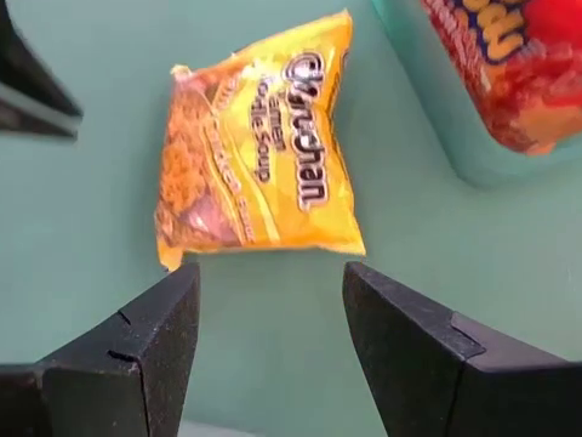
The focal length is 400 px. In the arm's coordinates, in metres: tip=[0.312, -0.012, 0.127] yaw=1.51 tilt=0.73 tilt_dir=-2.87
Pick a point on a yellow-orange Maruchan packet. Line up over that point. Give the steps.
Yellow-orange Maruchan packet: at (255, 186)
Going straight down, the gripper lands at: (325, 319)
Gap right in the image ≈ -0.027 m
Gap up in the image ≈ 0.064 m
Image right, in the arm's axes = (cos(yaw), sin(yaw)) = (cos(1.51), sin(1.51)) = (0.061, 0.998)
Image up, in the arm's axes = (-sin(yaw), cos(yaw)) = (-0.998, 0.061)
Move = gap right * image right + gap up * image up = -0.027 * (0.061, 0.998) + 0.064 * (-0.998, 0.061) = (-0.066, -0.023) m
Target = tip + move = (0.312, -0.012) + (-0.066, -0.023) = (0.246, -0.035) m
Distance to move = sqrt((-0.066)^2 + (-0.023)^2) = 0.070 m
Lined up already (within 0.02 m)? 0.070 >= 0.02, so no
